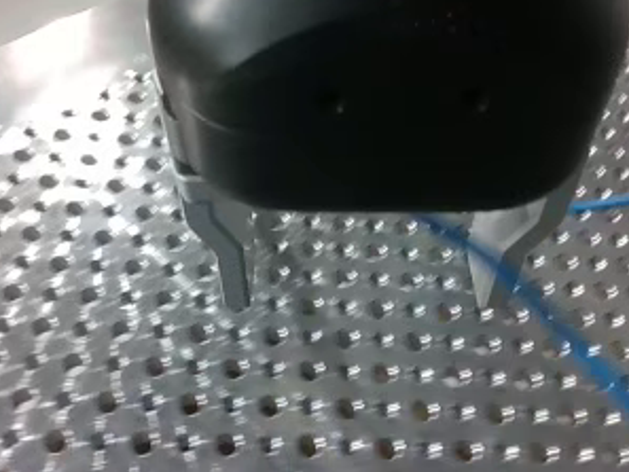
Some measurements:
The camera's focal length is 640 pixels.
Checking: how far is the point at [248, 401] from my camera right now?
23.1 cm
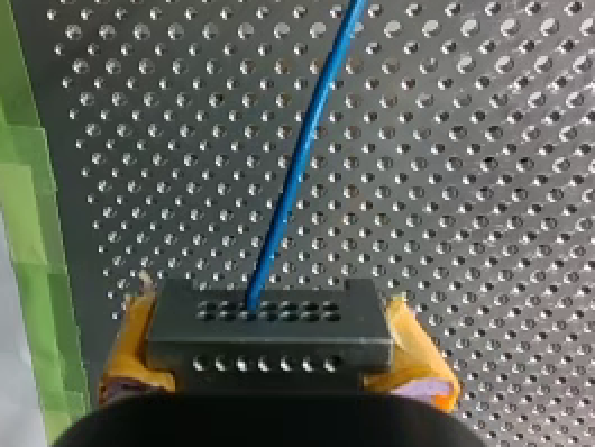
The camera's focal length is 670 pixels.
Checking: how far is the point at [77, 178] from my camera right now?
43.3 cm
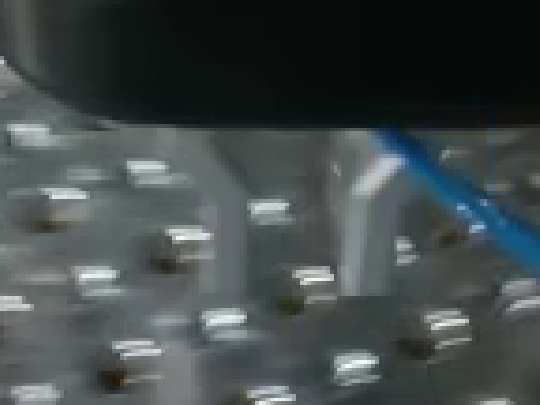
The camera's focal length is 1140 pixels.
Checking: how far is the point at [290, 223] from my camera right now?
17.5 cm
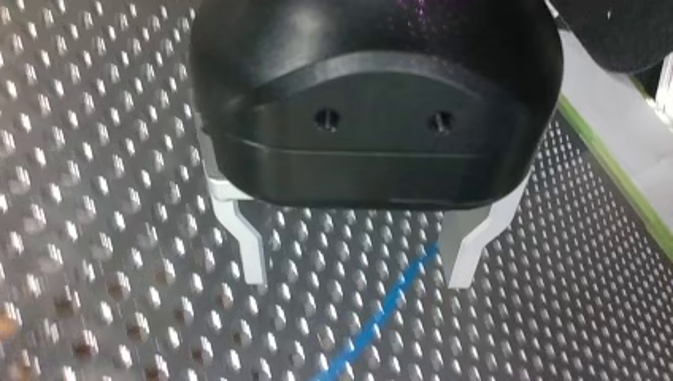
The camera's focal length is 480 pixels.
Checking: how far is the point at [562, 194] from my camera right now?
45.3 cm
